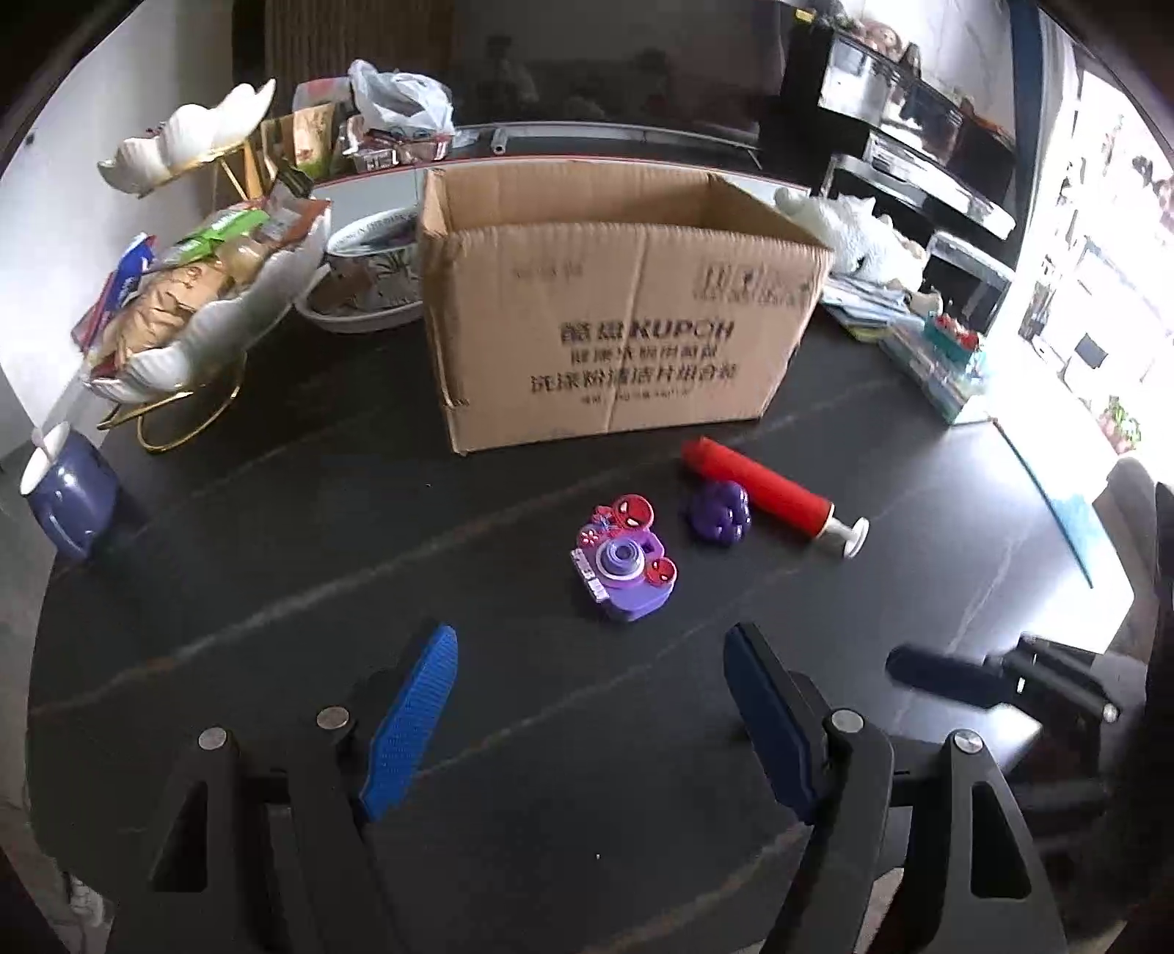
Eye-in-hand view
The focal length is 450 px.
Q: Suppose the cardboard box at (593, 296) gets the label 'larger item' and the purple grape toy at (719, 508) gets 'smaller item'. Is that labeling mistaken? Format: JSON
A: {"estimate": "no"}
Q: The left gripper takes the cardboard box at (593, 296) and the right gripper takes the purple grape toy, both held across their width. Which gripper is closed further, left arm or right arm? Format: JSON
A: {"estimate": "right arm"}
